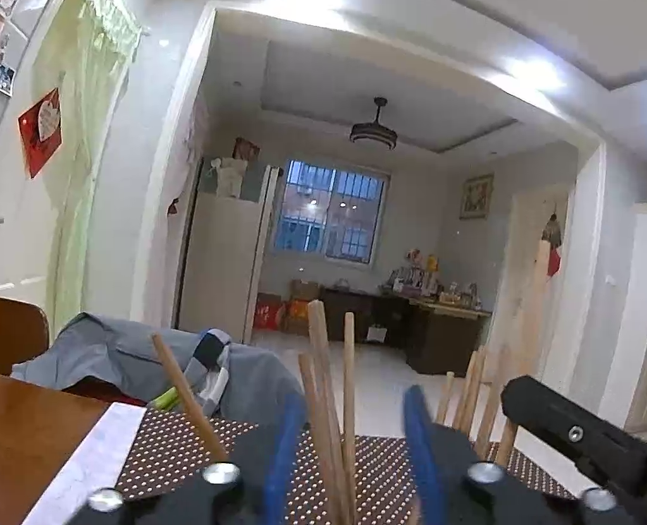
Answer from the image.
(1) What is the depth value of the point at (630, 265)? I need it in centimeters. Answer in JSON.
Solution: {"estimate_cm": 255.2}
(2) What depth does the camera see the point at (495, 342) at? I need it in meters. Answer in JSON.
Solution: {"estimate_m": 3.567}
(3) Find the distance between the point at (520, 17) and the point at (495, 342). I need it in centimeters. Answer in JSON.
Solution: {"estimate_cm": 297.1}
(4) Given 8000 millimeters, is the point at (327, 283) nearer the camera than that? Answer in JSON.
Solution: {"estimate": true}
